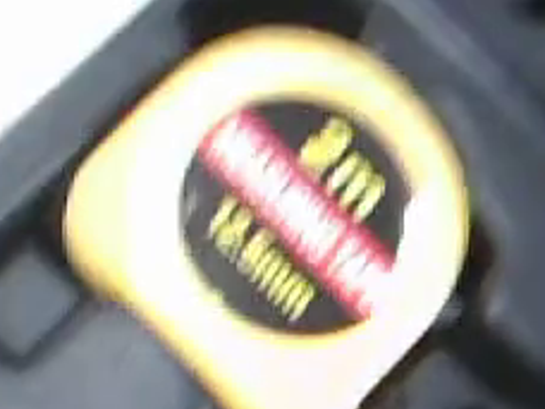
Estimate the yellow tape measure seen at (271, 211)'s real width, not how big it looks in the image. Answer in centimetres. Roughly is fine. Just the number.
6

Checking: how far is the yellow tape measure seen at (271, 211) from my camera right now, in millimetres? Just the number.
188

